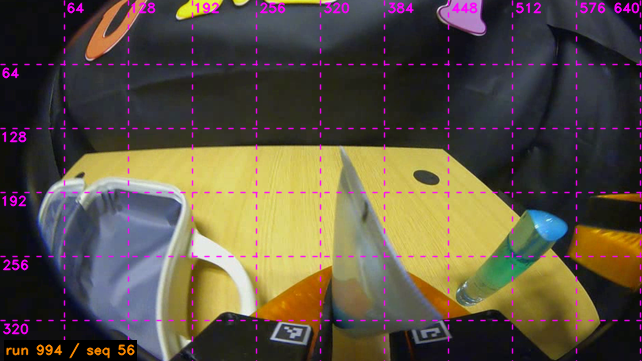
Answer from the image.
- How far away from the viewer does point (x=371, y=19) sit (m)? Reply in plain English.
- 0.298 meters, roughly.
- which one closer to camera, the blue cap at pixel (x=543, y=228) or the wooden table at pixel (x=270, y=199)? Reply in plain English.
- It's the blue cap.
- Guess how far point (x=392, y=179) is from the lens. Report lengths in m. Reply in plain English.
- The camera is 0.366 meters from point (x=392, y=179).
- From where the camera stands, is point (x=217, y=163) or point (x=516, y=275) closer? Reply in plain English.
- Point (x=516, y=275) is nearer the lens.
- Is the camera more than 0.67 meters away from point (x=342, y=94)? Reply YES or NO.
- NO.
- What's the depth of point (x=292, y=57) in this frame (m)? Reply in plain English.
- The depth is 0.342 meters.
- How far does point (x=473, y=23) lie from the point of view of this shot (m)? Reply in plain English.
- It's 0.277 meters away.
